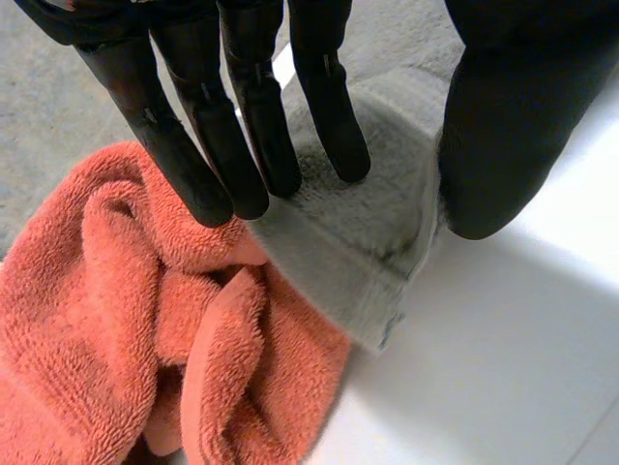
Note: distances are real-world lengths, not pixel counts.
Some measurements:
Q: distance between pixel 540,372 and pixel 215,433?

Roughly 11.6 cm.

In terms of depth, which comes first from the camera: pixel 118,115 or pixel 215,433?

Pixel 215,433.

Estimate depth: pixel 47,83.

Roughly 45.8 cm.

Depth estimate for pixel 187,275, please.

Roughly 18.6 cm.

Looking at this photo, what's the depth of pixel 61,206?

Roughly 19.1 cm.

